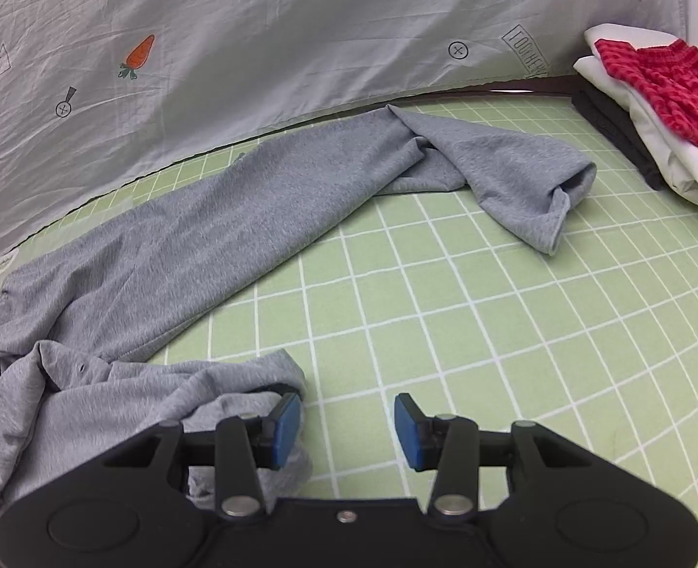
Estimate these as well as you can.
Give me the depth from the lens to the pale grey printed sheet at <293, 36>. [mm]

399 mm

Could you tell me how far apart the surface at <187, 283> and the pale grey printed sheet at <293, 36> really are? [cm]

35.6 cm

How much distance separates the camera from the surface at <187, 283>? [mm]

274 mm

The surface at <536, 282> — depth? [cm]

25.4 cm

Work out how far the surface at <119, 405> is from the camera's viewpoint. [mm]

190 mm

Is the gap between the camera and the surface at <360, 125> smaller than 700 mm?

Yes

